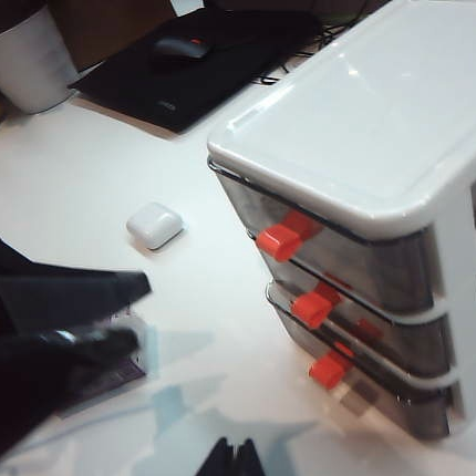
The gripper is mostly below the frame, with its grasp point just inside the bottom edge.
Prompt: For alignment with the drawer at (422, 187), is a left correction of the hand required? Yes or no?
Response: no

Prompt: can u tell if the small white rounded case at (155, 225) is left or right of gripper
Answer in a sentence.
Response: The lateral correction needed for the small white rounded case at (155, 225) is to the left.

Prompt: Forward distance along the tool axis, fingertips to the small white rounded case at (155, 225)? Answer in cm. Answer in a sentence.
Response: Looking down the gripper's axis, the fingertips are behind the small white rounded case at (155, 225) by 35.8 centimetres.

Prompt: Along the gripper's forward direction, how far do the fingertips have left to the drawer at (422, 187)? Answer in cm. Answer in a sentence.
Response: Ignoring sideways offset, the drawer at (422, 187) is ahead of the fingertips along the gripper's pointing direction by 10.5 centimetres.

